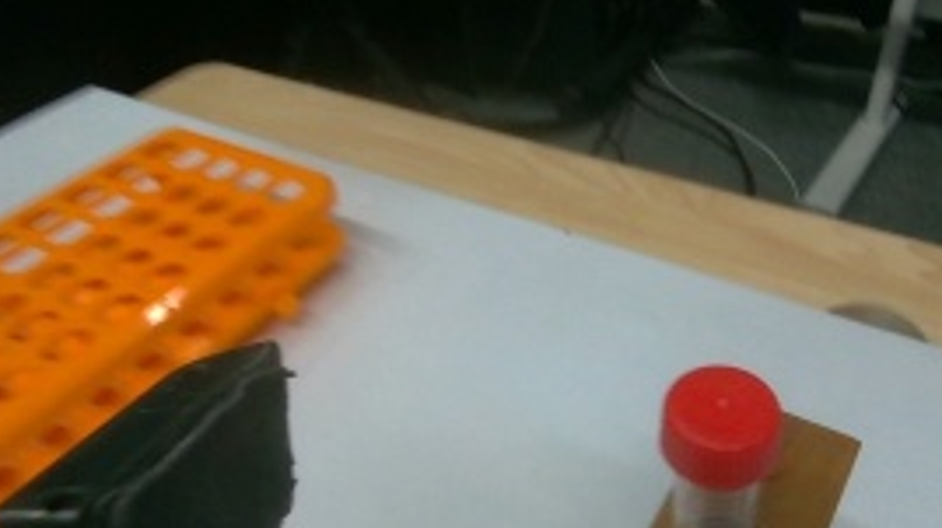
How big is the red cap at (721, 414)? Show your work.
Physical span ≈ 2.1 cm
Edges: (721, 368), (721, 487)
Apparent span = 487 - 368 = 119 px
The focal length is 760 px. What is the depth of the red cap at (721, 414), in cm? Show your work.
Depth = focal length × physical span / apparent span = 760 × 2.1 / 119 = 13.4 cm
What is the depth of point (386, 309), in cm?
35.5
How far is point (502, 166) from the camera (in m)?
0.474
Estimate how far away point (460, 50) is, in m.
1.530
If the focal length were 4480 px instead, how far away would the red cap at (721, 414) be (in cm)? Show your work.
Depth = focal length × physical span / apparent span = 4480 × 2.1 / 119 = 79.1 cm
